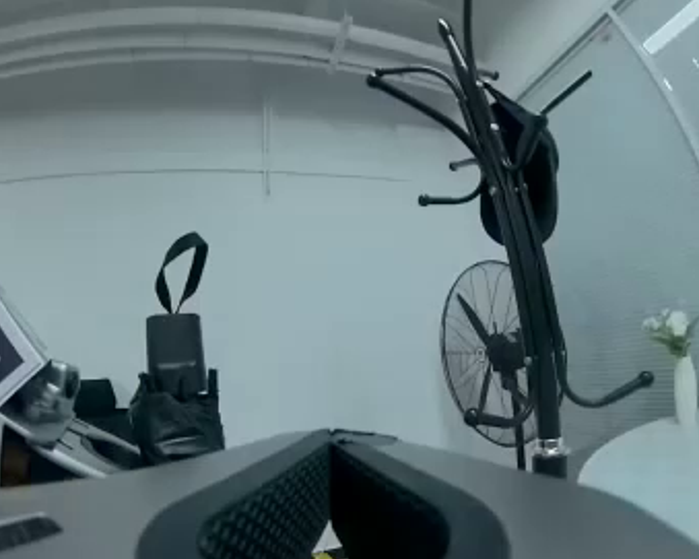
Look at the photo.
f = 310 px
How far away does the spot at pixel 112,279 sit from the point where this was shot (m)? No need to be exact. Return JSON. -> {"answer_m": 1.4}
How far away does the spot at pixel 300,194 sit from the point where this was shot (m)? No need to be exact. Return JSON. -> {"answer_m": 1.8}
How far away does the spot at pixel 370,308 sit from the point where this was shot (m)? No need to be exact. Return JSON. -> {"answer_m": 1.7}
